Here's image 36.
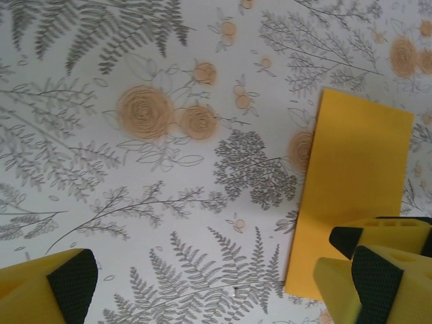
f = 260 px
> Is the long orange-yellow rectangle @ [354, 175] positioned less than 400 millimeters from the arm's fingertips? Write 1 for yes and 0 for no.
1
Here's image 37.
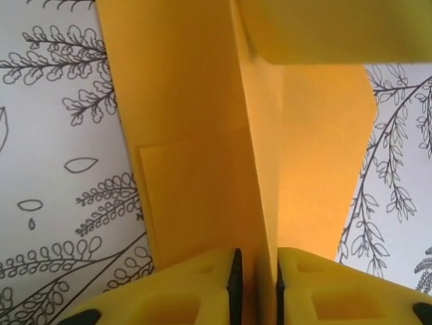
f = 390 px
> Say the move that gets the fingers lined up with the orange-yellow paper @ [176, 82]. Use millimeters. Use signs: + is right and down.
(-21, -36)
